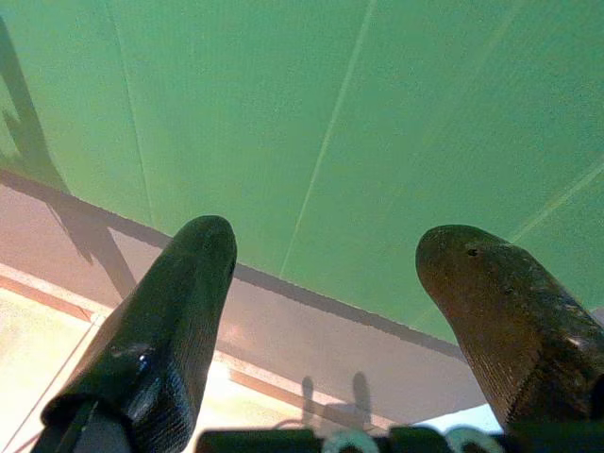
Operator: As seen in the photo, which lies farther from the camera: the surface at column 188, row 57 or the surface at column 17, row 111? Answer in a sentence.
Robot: The surface at column 17, row 111 lies farther out.
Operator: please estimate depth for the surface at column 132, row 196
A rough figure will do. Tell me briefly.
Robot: Roughly 0.28 m from the viewpoint.
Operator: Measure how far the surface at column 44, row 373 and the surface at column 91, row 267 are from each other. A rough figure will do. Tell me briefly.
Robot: Close to 0.34 m.
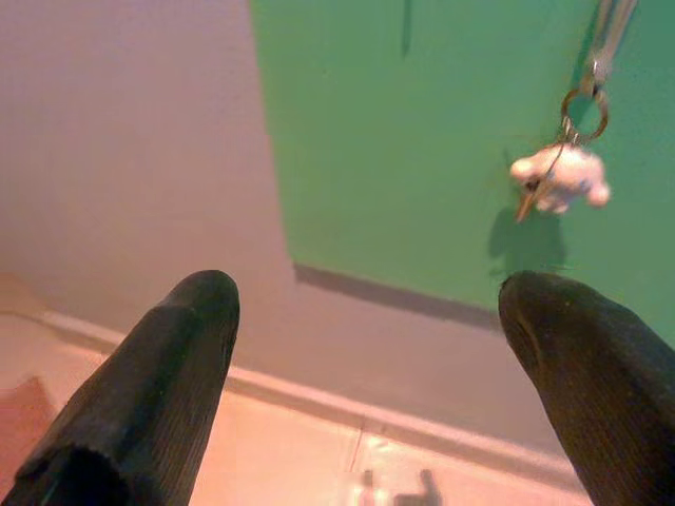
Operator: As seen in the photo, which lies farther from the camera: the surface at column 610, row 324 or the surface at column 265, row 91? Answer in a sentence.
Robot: The surface at column 265, row 91 lies farther out.
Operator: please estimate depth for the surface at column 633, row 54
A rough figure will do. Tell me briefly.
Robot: Roughly 0.20 m from the viewpoint.
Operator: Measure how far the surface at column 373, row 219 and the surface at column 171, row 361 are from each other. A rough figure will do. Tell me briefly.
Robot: Close to 0.29 m.
